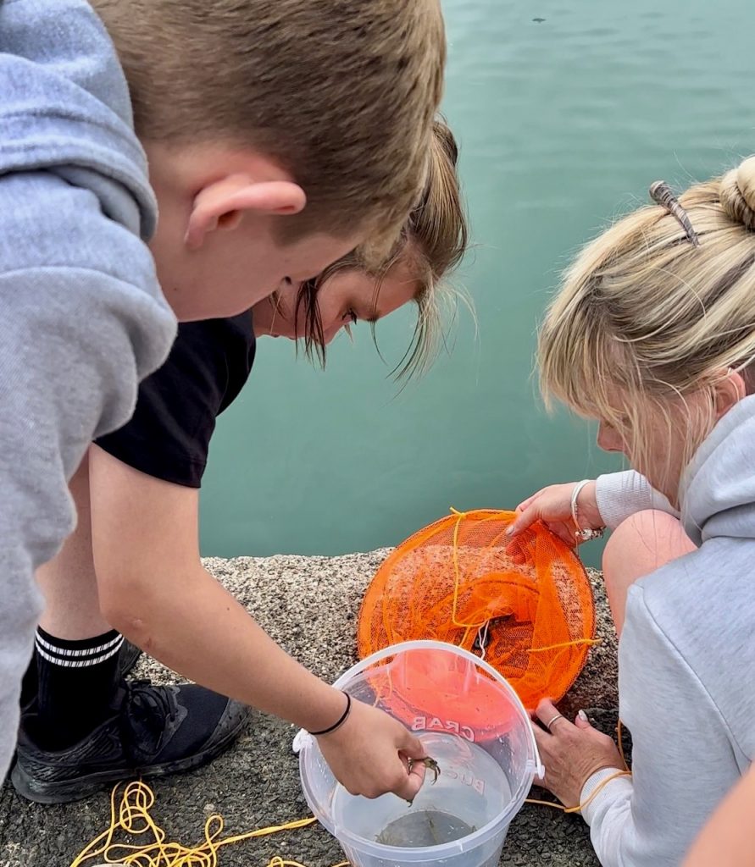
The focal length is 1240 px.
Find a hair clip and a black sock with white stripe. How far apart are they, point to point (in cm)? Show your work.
Hair clip: pixel (674, 208), depth ≈ 114.0 cm
Black sock with white stripe: pixel (74, 686), depth ≈ 132.6 cm
Difference in the image plane ≈ 76.6 cm
Depth difference = 132.6 − 114.0 = 18.6 cm
Distance = √(difference in the image plane² + depth difference²) = √(76.6² + 18.6²) = 78.8 cm
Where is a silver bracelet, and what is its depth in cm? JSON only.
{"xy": [586, 531], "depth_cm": 148.9}
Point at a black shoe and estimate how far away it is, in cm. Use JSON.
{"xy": [130, 742], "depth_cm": 137.1}
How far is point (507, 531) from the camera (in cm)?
151.2
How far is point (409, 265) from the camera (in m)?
1.249
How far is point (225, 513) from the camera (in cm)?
181.9
